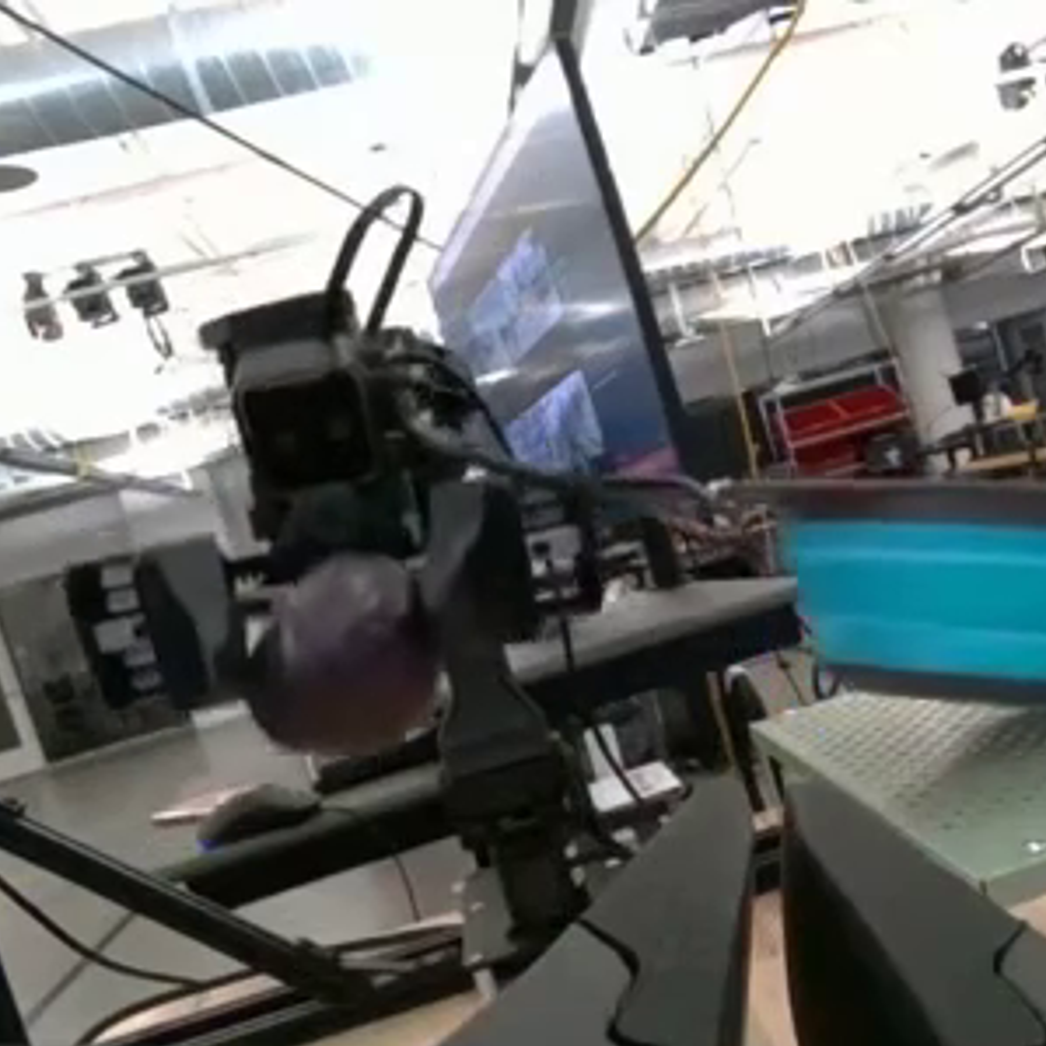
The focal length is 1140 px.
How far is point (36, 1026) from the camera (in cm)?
83.3
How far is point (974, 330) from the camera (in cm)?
459.8
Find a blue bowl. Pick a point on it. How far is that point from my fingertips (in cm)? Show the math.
Where the fingertips would meet: at (776, 833), depth ≈ 10.9 cm
Blue bowl: at (988, 592), depth ≈ 42.4 cm
Ahead = object depth - fingertip depth = 42.4 - 10.9 = 31.5 cm
Right of the fingertips ≈ 10.9 cm
Down from the fingertips ≈ -3.6 cm
Straight-line distance = √(ahead² + right² + down²) = √(31.5² + 10.9² + (-3.6)²) = 33.5 cm
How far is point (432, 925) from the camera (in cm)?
85.9
